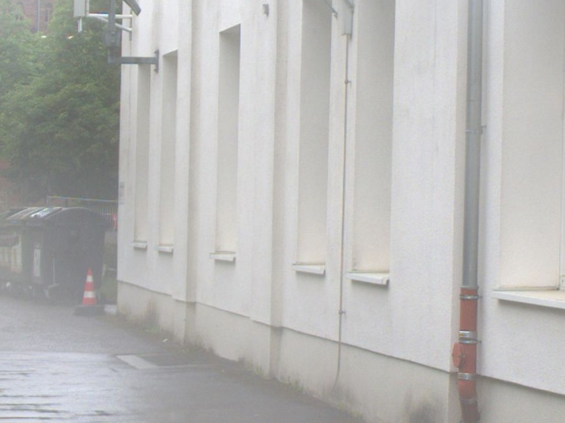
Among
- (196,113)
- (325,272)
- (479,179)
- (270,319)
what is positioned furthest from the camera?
(196,113)

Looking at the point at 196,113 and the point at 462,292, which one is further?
the point at 196,113

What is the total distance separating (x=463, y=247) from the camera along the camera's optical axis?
15.2m

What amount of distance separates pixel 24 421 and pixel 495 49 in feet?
15.6

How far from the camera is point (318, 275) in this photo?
1953 cm

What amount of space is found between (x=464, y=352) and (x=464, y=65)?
1872mm

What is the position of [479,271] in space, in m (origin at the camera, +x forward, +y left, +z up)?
(14.97, -1.27, -0.38)

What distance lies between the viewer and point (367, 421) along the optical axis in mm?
17310

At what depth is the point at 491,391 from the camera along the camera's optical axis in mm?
14848

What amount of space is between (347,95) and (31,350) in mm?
6023

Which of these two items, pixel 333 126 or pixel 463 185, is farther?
pixel 333 126

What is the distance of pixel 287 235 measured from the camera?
20268 mm

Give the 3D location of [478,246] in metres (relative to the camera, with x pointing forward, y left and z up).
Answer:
(15.01, -1.27, -0.23)

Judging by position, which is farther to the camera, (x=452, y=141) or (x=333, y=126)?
(x=333, y=126)

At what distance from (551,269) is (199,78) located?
1320 centimetres

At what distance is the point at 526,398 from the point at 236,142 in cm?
955

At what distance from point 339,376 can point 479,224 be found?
3.89 m

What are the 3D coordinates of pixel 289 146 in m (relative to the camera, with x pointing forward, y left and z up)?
(20.35, -0.06, 0.57)

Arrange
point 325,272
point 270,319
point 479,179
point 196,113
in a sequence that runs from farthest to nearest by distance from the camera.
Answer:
point 196,113 > point 270,319 > point 325,272 > point 479,179

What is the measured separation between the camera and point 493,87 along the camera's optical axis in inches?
580

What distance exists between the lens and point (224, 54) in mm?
24365

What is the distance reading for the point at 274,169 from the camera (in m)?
21.0

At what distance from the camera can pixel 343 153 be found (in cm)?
1968
